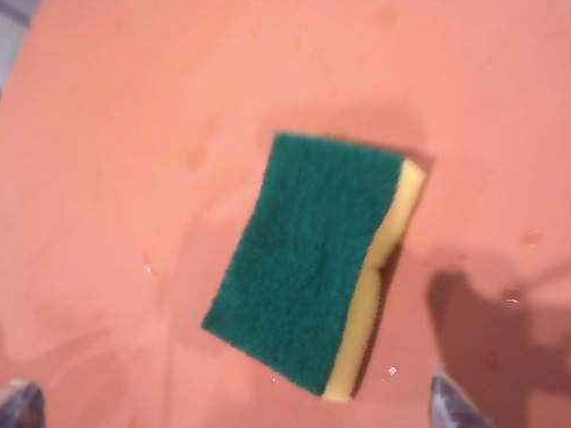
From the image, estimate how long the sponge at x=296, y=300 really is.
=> Approximately 10.0 cm.
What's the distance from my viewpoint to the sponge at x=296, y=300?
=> Approximately 21.8 cm.
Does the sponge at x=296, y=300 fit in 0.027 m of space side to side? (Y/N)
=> N
